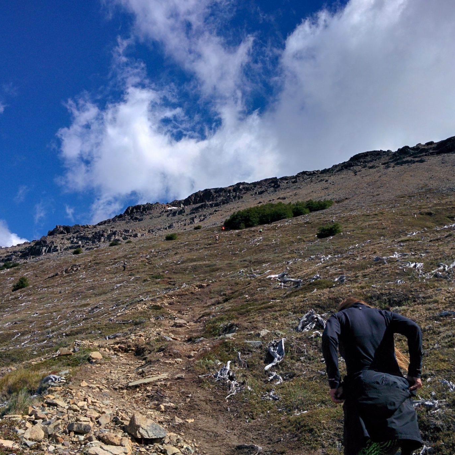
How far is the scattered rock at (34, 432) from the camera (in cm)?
612.1
